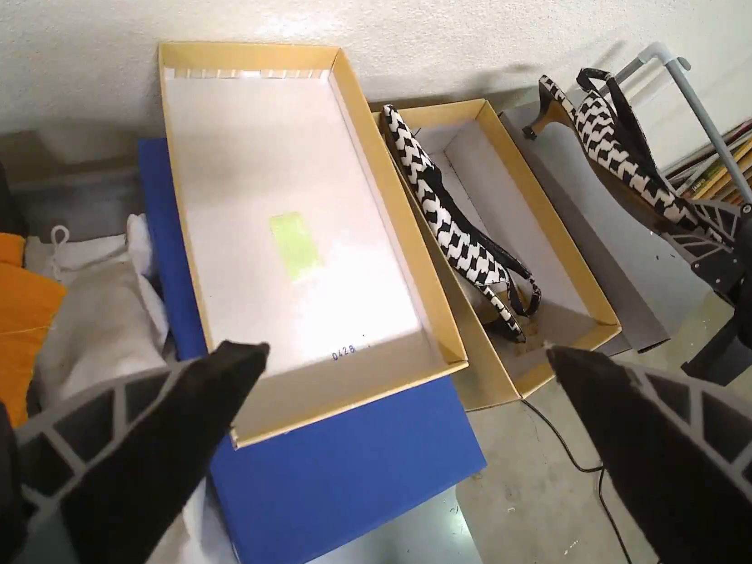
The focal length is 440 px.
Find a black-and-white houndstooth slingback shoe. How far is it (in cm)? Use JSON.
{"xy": [476, 256], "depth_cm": 38.5}
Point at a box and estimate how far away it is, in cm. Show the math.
Position in the image: (306, 250)
Endpoints: (186, 249), (402, 189)
Apparent size = sqrt((402 - 186)^2 + (249 - 189)^2) = 224 px
Real size: about 15.6 cm
Depth = focal length * real size / apparent size = 440 * 15.6 / 224 = 30.6 cm
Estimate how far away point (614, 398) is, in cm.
8.2
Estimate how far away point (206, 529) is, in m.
0.227
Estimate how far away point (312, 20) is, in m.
0.343
